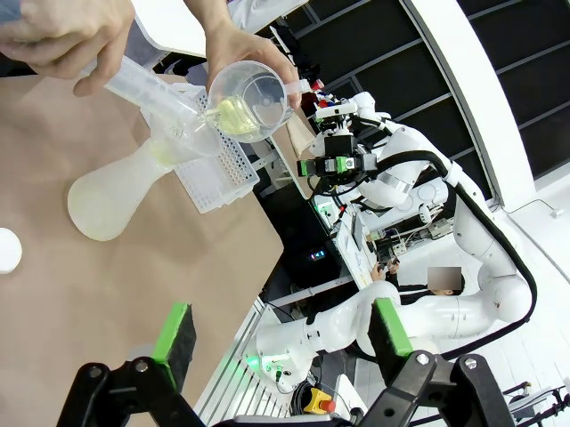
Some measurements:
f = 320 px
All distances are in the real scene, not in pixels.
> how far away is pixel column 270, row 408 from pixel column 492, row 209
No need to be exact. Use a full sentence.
The real-world distance between pixel column 492, row 209 and pixel column 270, row 408 is approximately 4.9 meters.
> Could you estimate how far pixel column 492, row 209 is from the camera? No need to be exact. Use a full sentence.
The range from the camera to pixel column 492, row 209 is 4.3 meters.
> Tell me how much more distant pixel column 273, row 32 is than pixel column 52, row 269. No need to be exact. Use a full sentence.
Relative to the camera, pixel column 273, row 32 is deeper than pixel column 52, row 269 by 3.6 meters.
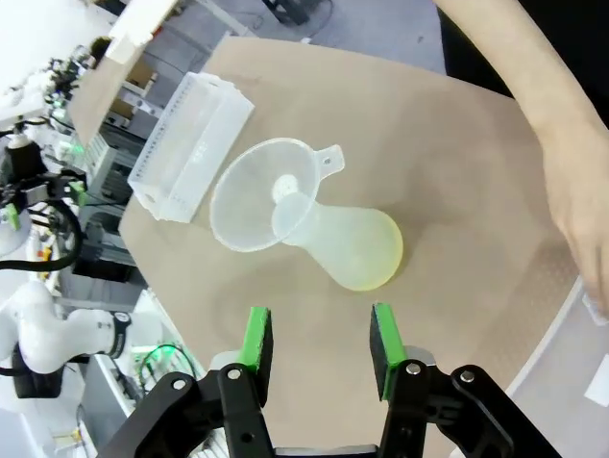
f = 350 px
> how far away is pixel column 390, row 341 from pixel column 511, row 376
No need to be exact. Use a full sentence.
The real-world distance between pixel column 511, row 376 and pixel column 390, row 341 is approximately 0.3 meters.
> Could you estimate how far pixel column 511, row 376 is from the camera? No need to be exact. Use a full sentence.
The range from the camera to pixel column 511, row 376 is 0.3 meters.
